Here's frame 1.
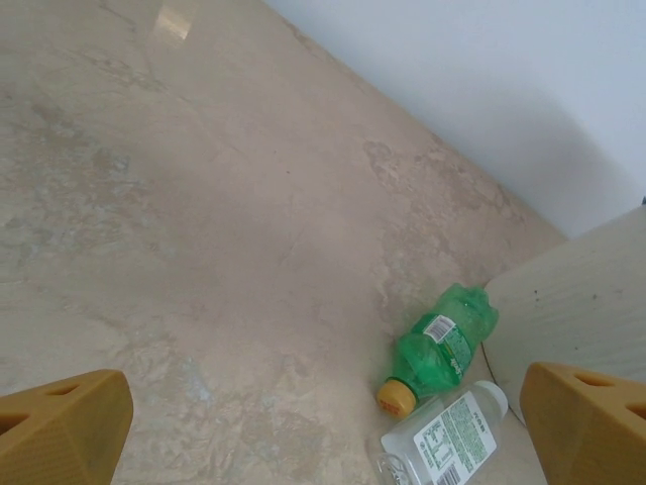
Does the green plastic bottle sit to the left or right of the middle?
right

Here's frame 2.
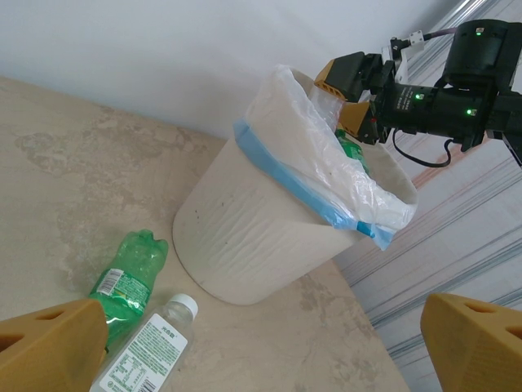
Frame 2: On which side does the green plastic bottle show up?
left

